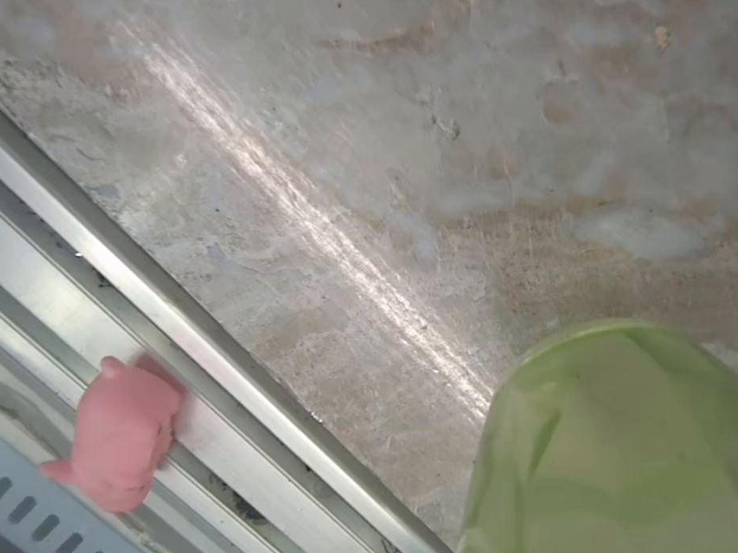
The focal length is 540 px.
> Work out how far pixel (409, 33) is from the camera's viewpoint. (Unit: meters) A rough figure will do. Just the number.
0.15
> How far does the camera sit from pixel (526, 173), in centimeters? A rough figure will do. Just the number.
16
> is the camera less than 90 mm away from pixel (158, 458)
no
